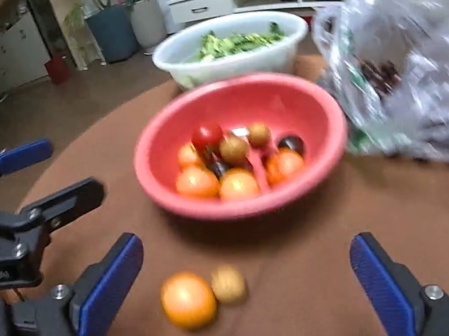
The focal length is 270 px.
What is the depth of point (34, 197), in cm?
32.7
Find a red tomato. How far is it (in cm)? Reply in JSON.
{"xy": [207, 134], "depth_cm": 25.5}
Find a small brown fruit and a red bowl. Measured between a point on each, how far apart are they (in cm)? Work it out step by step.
Small brown fruit: at (229, 284), depth ≈ 17.5 cm
Red bowl: at (316, 118), depth ≈ 26.0 cm
Difference in the image plane ≈ 15.0 cm
Depth difference = 26.0 - 17.5 = 8.5 cm
Distance = √(difference in the image plane² + depth difference²) = √(15.0² + 8.5²) = 17.2 cm
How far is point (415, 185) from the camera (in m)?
0.225
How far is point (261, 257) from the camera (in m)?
0.209
